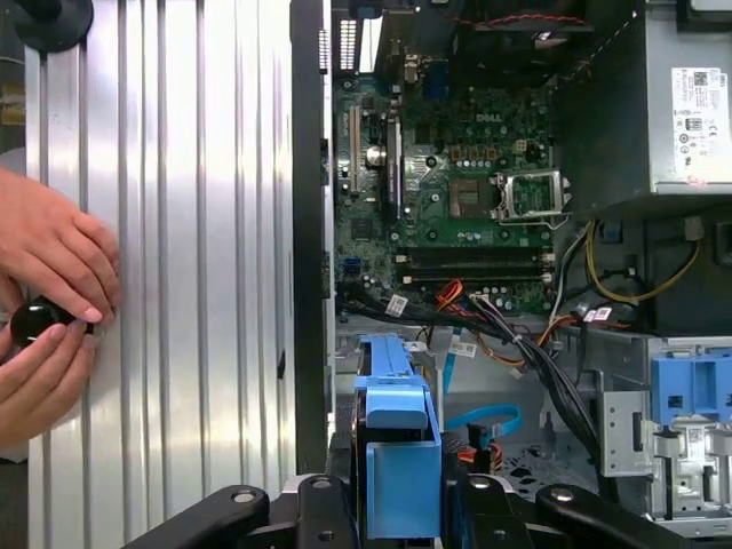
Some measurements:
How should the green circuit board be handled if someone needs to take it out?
Turn off the power, ground yourself, and hold the board by its edges.
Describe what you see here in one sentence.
An opened desktop computer lies beside a ridged metal surface where a person's hands rest on a dark round object, while a black gripper is positioned at a blue part near the bottom.
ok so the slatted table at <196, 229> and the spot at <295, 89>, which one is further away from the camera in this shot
the slatted table at <196, 229>
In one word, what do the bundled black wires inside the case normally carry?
Electricity
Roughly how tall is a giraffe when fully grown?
About 4 to 6 metres
